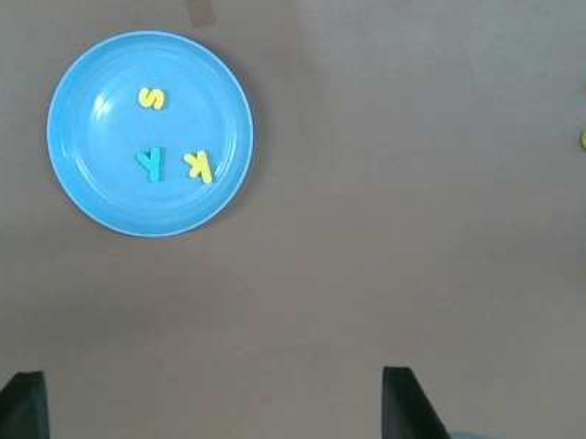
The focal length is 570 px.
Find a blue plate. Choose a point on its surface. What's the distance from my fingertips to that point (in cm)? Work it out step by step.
Where the fingertips would meet: pixel (217, 380), depth ≈ 16.4 cm
Blue plate: pixel (120, 144), depth ≈ 56.4 cm
Forward = object depth - fingertip depth = 56.4 - 16.4 = 40.0 cm
Right of the fingertips ≈ -12.1 cm
Down from the fingertips ≈ -8.4 cm
Straight-line distance = √(forward² + right² + down²) = √(40.0² + (-12.1)² + (-8.4)²) = 42.6 cm
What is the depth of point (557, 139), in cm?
57.0
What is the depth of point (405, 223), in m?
0.579
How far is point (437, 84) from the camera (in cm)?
56.4
